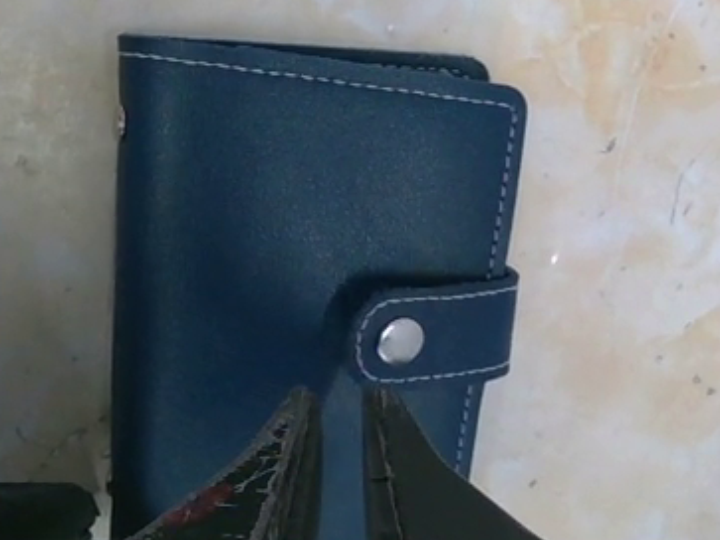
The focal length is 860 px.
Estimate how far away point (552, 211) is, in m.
0.192
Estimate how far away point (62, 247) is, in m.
0.170
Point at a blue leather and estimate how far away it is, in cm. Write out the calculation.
Location: (463, 310)
Edge pixels: (431, 288), (439, 381)
Size in the image = sqrt((439 - 431)**2 + (381 - 288)**2) = 93 px
Physical size ~ 2.0 cm
Depth = focal length * physical size / size in the image = 860 * 2.0 / 93 = 18.5 cm
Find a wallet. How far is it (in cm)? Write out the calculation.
Location: (316, 161)
Edge pixels: (115, 299), (513, 319)
Size in the image = sqrt((513 - 115)**2 + (319 - 299)**2) = 399 px
Physical size ~ 8.0 cm
Depth = focal length * physical size / size in the image = 860 * 8.0 / 399 = 17.2 cm
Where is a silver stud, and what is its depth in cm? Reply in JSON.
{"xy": [405, 334], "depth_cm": 16.8}
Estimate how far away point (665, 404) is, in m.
0.212
